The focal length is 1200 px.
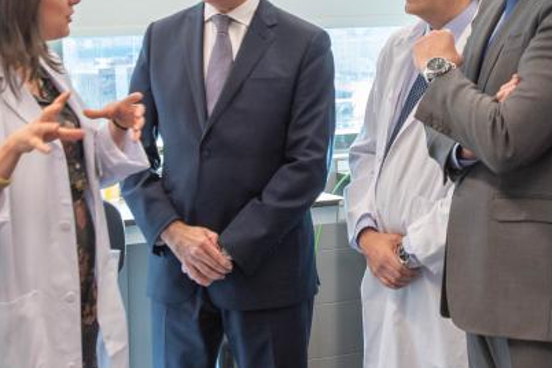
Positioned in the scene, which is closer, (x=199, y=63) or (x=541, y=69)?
(x=541, y=69)

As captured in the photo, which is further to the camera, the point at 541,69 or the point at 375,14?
the point at 375,14

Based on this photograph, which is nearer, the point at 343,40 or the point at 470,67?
the point at 470,67

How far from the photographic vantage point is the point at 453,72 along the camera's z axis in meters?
2.20

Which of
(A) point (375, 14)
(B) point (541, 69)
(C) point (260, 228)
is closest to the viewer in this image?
(B) point (541, 69)

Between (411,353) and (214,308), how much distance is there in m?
0.51

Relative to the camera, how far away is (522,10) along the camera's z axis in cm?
221

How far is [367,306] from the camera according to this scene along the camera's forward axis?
121 inches

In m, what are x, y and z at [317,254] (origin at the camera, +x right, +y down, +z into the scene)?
(0.16, 0.27, 4.54)

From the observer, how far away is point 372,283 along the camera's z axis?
3033mm

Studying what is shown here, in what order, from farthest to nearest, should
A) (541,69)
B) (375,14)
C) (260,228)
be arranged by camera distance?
(375,14) > (260,228) > (541,69)

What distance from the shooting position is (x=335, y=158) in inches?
196

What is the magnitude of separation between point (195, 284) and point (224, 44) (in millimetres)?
571

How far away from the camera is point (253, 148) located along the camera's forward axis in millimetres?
2787

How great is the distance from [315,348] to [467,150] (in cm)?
249

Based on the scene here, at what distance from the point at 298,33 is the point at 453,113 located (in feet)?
2.65

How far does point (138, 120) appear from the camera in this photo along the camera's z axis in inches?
100

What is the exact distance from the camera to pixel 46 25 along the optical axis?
240 centimetres

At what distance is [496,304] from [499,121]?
13.5 inches

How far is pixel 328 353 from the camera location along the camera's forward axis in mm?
4627

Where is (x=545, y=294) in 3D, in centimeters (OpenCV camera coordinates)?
(48, 20, 212)

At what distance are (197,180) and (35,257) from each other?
0.57 meters

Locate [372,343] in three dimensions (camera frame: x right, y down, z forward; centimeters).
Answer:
(25, 40, 305)
